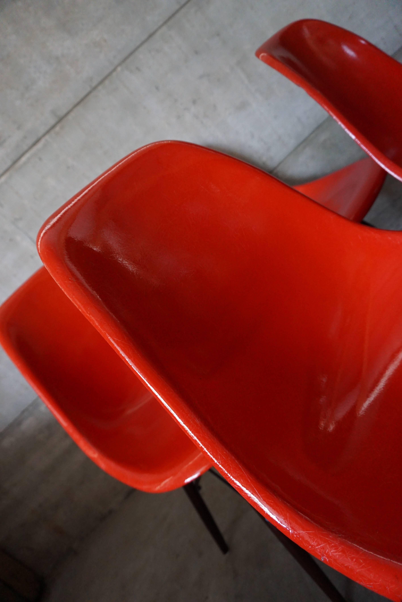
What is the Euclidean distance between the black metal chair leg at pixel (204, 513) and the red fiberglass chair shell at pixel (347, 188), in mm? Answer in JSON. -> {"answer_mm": 1096}
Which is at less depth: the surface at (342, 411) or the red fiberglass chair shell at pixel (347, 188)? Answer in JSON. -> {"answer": "surface at (342, 411)"}
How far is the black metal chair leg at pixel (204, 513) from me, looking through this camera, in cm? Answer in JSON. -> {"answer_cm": 155.1}
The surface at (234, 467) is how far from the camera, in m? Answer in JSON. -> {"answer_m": 0.734}
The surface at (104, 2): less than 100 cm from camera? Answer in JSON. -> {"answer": false}
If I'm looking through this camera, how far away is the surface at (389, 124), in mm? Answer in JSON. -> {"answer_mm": 1396}
